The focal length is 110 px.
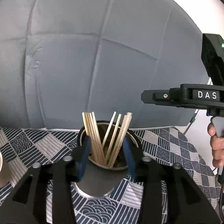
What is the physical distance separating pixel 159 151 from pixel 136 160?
0.391 m

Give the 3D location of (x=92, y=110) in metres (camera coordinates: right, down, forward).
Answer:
(-0.063, -0.004, 0.344)

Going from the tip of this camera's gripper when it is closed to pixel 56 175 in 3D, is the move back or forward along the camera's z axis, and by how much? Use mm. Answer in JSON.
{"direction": "back", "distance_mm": 73}

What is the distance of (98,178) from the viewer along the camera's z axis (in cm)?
13.3

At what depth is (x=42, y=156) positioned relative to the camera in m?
0.239

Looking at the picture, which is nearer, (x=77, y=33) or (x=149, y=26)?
(x=77, y=33)

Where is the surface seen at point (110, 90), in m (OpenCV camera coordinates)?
(-0.003, -0.066, 0.321)

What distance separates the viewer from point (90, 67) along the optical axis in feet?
0.856

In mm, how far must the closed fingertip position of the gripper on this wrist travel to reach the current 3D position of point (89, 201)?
190

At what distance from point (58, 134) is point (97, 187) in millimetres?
245

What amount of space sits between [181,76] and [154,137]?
1.033ft

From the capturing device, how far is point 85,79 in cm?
27.5

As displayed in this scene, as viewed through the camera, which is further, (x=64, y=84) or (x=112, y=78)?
(x=112, y=78)

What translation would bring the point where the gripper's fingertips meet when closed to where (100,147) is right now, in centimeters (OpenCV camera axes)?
(-1.4, 3.0, 5.6)

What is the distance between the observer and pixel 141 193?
0.229 m

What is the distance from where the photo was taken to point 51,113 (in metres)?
0.299

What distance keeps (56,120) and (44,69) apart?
173mm

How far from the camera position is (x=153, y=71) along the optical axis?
12.92 inches

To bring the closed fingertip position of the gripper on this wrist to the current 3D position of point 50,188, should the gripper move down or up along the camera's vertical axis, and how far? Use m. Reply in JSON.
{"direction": "down", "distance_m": 0.149}

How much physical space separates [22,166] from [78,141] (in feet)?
0.731

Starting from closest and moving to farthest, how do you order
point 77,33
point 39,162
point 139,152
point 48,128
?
point 139,152 < point 77,33 < point 39,162 < point 48,128

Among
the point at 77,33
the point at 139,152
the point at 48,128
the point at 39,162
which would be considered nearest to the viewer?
the point at 139,152

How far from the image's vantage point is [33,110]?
0.271 metres

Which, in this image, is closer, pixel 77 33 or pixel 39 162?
pixel 77 33

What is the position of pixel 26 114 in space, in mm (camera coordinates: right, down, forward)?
(-283, 9, 265)

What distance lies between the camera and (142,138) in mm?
447

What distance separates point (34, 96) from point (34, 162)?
0.191 m
